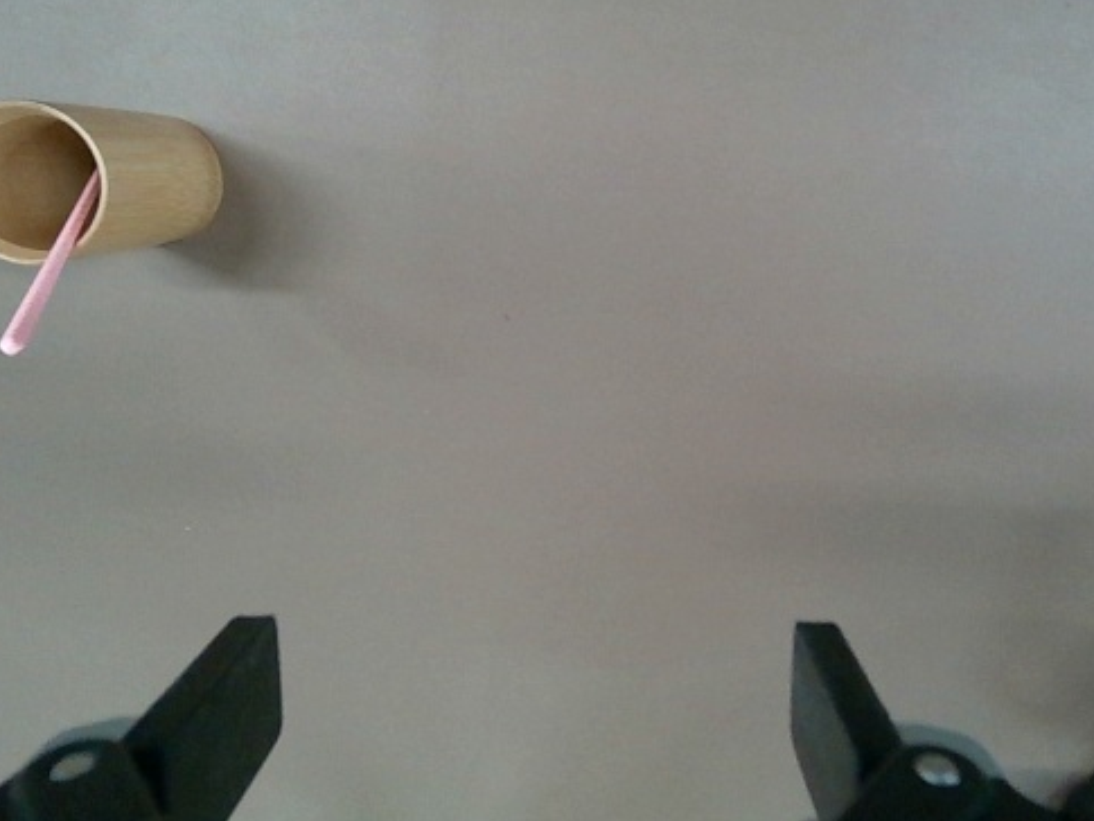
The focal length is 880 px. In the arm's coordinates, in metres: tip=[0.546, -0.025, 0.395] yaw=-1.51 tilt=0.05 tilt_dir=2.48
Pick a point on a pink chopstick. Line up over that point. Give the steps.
Pink chopstick: at (23, 321)
Spot straight below the gripper: (599, 324)
Gap right in the picture ≈ -0.239 m
Gap up in the picture ≈ 0.033 m
Picture right, in the arm's axes = (cos(yaw), sin(yaw)) = (cos(-1.51), sin(-1.51)) = (0.061, -0.998)
Picture up, in the arm's axes = (-sin(yaw), cos(yaw)) = (0.998, 0.061)
Move = gap right · picture right + gap up · picture up = -0.239 · (0.061, -0.998) + 0.033 · (0.998, 0.061) = (0.018, 0.241) m
Goal = tip + move = (0.546, -0.025) + (0.018, 0.241) = (0.564, 0.216) m
Length of the move = √(0.018² + 0.241²) = 0.242 m
Already lined up (within 0.02 m)? 0.242 ≥ 0.02, so no
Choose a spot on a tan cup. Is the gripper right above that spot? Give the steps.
Tan cup: at (19, 161)
Spot straight below the gripper: (599, 324)
Gap right in the picture ≈ -0.307 m
Gap up in the picture ≈ 0.104 m
Picture right, in the arm's axes = (cos(yaw), sin(yaw)) = (cos(-1.51), sin(-1.51)) = (0.061, -0.998)
Picture up, in the arm's axes = (-sin(yaw), cos(yaw)) = (0.998, 0.061)
Move = gap right · picture right + gap up · picture up = -0.307 · (0.061, -0.998) + 0.104 · (0.998, 0.061) = (0.085, 0.313) m
Goal = tip + move = (0.546, -0.025) + (0.085, 0.313) = (0.631, 0.288) m
Length of the move = √(0.085² + 0.313²) = 0.324 m
Lined up (within 0.02 m)? 0.324 ≥ 0.02, so no
